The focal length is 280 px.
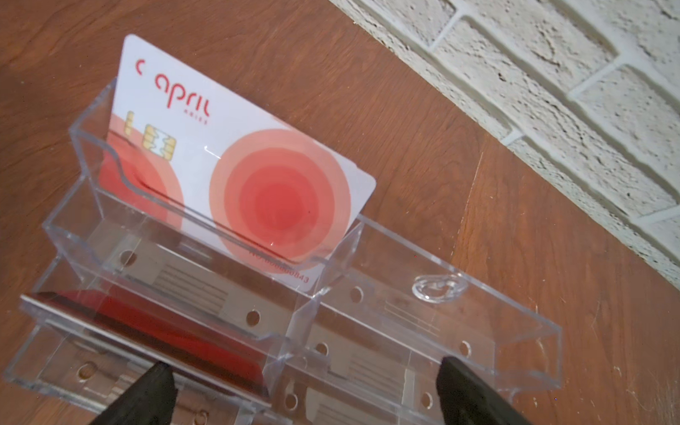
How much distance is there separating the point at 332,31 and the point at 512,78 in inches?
7.72

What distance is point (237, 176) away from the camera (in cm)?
10.1

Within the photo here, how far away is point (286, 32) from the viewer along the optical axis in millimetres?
278

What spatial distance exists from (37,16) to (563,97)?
0.465 metres

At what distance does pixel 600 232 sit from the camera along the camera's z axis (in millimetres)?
377

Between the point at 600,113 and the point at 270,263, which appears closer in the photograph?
the point at 270,263

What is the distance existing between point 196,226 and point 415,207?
20.1cm

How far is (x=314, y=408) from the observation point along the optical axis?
167 millimetres

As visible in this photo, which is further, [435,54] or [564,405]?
[435,54]

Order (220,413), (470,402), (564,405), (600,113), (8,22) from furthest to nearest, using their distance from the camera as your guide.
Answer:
1. (600,113)
2. (564,405)
3. (8,22)
4. (220,413)
5. (470,402)

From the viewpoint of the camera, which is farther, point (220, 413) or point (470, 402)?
point (220, 413)

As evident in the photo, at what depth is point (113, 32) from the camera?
0.198 meters

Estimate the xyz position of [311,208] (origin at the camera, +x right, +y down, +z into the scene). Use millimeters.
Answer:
(-12, -1, 106)

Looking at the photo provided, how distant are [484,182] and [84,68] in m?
0.367

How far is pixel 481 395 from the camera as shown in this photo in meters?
0.081

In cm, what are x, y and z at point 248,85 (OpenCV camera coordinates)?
(-8.0, -10.2, 23.5)

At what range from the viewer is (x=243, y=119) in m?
0.093

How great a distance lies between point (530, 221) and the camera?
0.329 meters

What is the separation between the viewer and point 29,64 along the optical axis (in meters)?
0.164

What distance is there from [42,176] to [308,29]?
258mm

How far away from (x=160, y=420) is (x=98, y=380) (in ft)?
0.294

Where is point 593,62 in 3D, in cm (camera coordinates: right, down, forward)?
(23.0, -12.9, 29.0)

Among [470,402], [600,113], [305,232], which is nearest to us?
[470,402]
